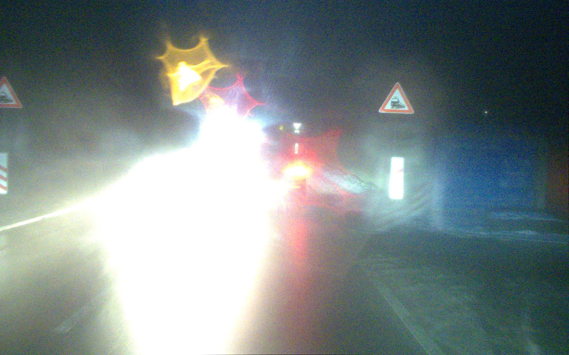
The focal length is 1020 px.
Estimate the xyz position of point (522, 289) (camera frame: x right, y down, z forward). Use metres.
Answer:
(2.91, 1.39, 12.30)

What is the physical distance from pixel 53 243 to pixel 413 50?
982 cm

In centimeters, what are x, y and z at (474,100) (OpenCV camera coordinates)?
(455, -173, 2411)

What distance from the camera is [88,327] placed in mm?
8927

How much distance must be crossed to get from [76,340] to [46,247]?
16317mm

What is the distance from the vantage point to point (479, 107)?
24152 millimetres

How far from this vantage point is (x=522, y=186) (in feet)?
79.7

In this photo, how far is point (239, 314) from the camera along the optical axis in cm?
973

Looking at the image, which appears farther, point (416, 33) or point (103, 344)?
point (416, 33)

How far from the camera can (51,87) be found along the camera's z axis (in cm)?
2451

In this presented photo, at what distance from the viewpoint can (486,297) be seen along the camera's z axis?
1135 cm

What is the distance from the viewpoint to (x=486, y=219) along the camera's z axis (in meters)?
24.1

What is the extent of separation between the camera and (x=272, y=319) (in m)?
9.44

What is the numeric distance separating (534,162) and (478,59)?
2764 millimetres

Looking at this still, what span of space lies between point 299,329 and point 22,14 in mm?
17111

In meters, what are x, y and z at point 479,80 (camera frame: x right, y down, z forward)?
(4.69, -2.21, 24.12)

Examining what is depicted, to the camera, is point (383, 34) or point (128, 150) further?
point (128, 150)

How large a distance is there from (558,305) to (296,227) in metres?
13.9

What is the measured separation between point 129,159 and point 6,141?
36.0 m

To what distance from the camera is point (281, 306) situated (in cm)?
1030

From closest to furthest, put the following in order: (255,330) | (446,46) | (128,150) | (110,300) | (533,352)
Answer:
1. (533,352)
2. (255,330)
3. (110,300)
4. (446,46)
5. (128,150)

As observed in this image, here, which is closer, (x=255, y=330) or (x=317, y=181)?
(x=255, y=330)

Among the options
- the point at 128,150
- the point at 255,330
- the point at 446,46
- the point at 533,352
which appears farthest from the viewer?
the point at 128,150
